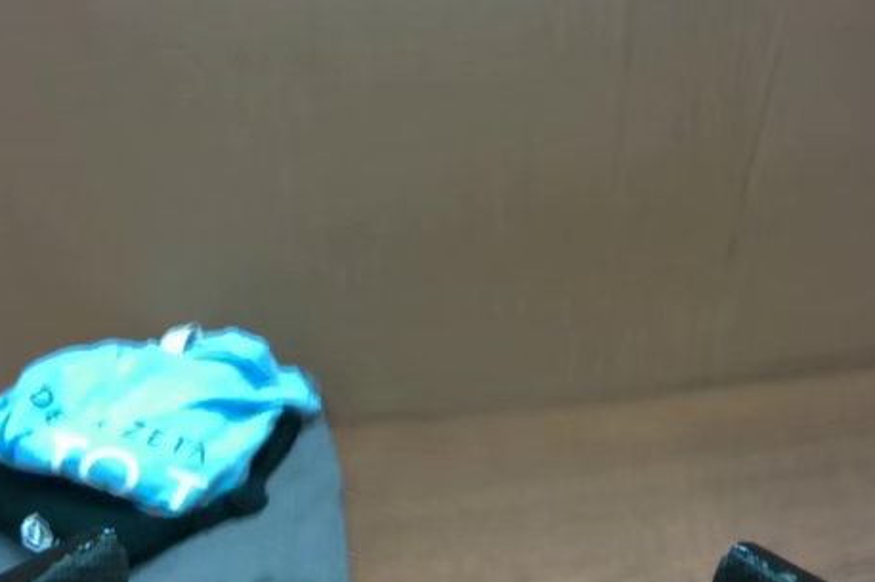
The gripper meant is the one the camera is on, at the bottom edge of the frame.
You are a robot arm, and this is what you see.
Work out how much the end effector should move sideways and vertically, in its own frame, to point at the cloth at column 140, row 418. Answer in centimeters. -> left: 20.0 cm, down: 16.6 cm
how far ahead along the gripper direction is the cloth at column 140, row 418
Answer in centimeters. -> around 29.7 cm
